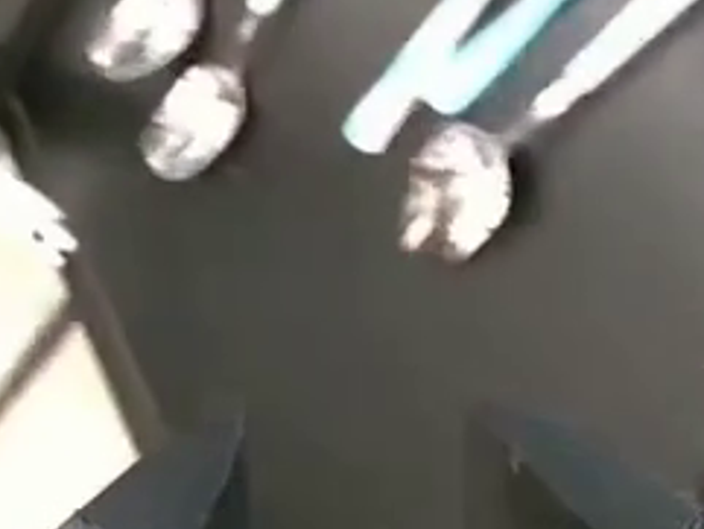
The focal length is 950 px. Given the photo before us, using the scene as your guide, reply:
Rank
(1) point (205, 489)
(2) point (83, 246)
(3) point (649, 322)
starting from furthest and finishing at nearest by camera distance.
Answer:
(2) point (83, 246)
(3) point (649, 322)
(1) point (205, 489)

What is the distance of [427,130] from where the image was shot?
325 mm

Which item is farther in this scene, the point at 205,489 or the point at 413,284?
the point at 413,284

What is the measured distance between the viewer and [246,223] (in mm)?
381

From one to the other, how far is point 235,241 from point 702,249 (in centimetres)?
18.7

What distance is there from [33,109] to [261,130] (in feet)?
0.58

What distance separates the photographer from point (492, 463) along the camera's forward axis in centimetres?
9.4

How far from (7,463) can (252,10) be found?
276 mm

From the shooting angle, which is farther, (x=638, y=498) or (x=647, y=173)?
(x=647, y=173)

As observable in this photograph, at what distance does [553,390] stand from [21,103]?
13.56 inches

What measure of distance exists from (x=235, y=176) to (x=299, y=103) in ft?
0.14

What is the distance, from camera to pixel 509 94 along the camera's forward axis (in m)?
0.30

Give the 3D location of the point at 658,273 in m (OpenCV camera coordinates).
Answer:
(0.085, 0.002, 0.271)

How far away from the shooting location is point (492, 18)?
0.31m

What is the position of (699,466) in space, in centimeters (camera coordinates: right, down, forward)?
(9.3, 5.4, 25.9)

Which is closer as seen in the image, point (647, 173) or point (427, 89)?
point (647, 173)

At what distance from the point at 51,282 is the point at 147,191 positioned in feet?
0.29

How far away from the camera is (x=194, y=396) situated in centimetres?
39.6

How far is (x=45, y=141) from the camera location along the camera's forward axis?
486 mm

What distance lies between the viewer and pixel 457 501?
0.31m

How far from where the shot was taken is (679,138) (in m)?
0.27

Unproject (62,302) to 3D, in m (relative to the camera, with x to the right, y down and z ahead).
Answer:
(-0.145, 0.019, 0.466)

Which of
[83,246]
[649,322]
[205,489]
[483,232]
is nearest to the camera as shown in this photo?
[205,489]
